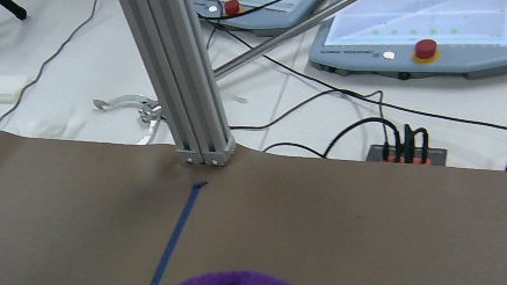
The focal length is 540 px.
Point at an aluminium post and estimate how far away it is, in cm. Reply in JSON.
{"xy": [167, 49], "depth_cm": 53.1}
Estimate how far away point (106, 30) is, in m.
1.152
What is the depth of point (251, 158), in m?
0.639
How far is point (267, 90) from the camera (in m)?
0.879
